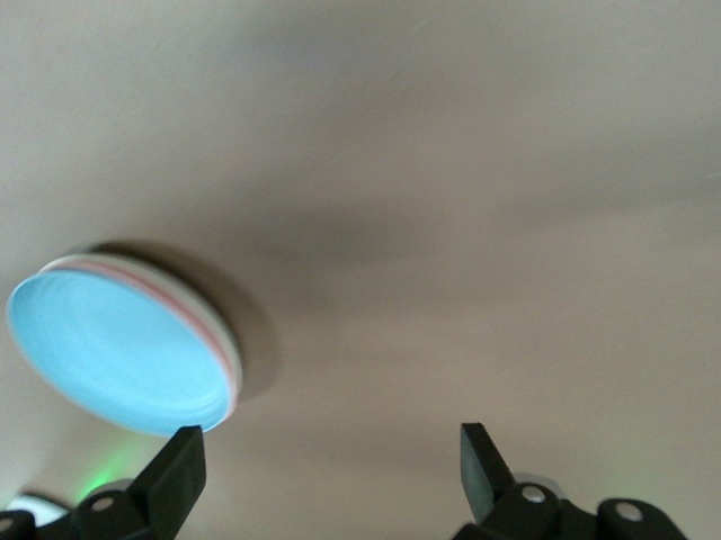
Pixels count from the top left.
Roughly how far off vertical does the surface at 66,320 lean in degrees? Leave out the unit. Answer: 63
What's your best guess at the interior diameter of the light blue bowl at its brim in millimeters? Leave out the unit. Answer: 186
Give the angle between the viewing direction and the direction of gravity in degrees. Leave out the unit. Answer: 37
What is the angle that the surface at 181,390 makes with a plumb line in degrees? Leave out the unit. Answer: 75
